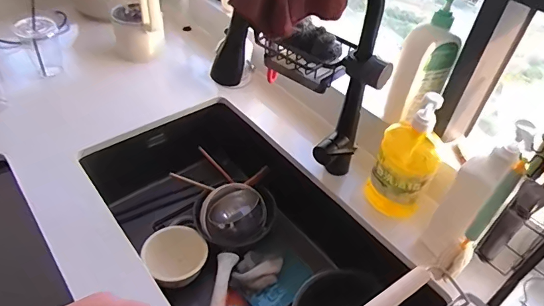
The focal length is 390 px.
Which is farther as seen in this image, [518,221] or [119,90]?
[119,90]

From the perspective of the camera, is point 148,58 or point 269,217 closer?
point 269,217

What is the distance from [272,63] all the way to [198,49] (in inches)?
22.39

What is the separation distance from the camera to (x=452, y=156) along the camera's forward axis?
762mm

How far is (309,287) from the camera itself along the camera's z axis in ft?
2.44

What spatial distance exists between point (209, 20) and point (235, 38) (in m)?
0.68

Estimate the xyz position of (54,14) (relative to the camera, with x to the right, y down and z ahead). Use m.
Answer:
(-0.660, -0.418, 1.202)

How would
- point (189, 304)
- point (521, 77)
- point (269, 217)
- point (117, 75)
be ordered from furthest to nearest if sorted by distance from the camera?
point (117, 75)
point (269, 217)
point (189, 304)
point (521, 77)

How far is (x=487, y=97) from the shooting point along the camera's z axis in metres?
0.73

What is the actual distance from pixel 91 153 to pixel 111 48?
34.3 cm

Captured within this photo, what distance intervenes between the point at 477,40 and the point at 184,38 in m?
0.89

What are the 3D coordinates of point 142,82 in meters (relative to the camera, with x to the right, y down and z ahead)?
(-0.348, -0.189, 1.065)

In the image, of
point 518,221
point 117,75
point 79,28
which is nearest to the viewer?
point 518,221

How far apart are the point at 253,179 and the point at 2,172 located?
1.769 feet

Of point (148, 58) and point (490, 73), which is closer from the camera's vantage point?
point (490, 73)

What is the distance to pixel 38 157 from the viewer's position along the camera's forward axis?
1054 mm

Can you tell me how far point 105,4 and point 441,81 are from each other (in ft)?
3.11

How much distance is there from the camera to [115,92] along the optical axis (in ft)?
3.46

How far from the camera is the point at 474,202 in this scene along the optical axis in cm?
57.4

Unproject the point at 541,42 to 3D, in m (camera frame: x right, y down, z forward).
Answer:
(0.463, -0.189, 0.669)

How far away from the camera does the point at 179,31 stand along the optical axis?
4.036 feet

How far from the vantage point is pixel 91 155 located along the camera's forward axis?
86.3cm

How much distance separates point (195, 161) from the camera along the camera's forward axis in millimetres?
1063
